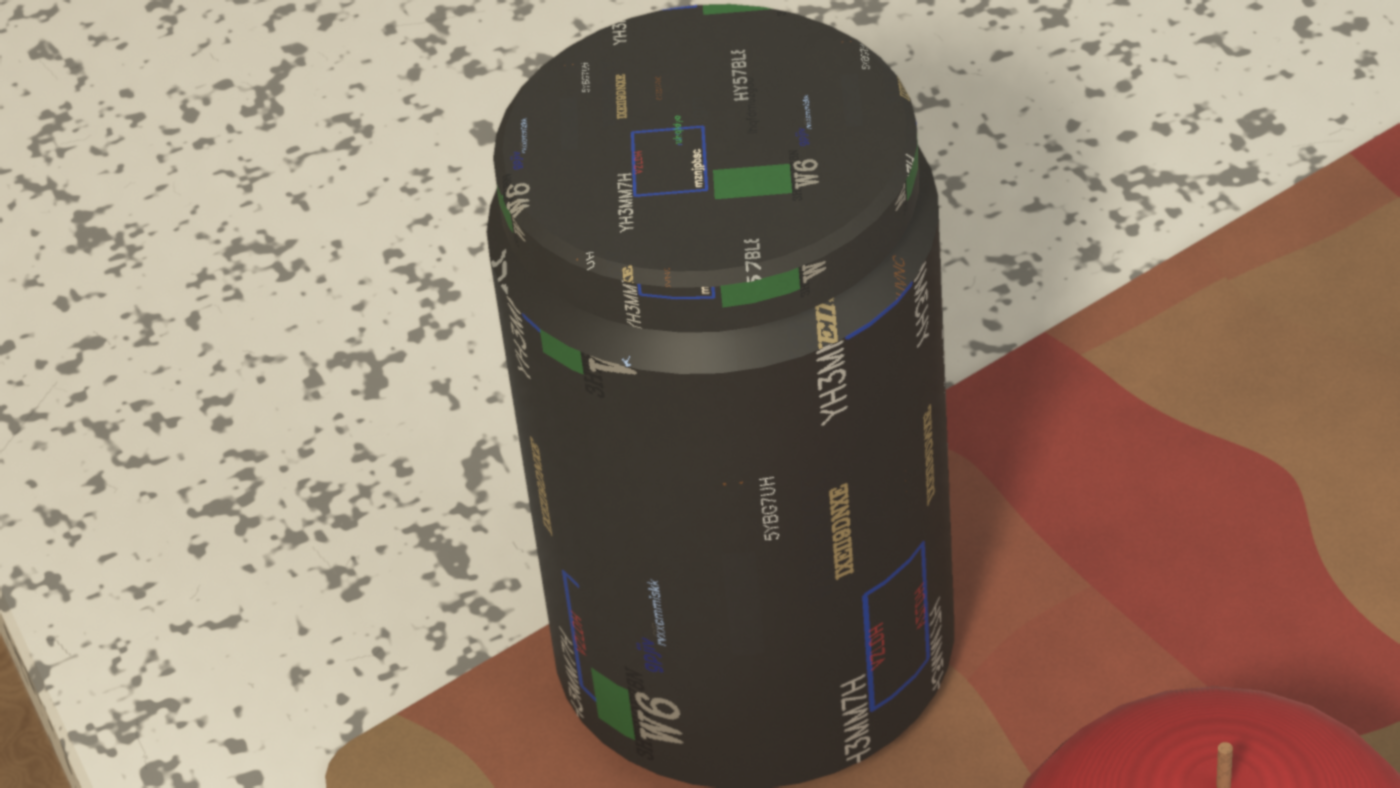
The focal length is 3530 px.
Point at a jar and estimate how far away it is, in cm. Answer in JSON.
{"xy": [729, 390], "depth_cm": 63.1}
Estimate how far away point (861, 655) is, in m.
0.693
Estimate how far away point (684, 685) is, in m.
0.692
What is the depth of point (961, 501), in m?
0.771
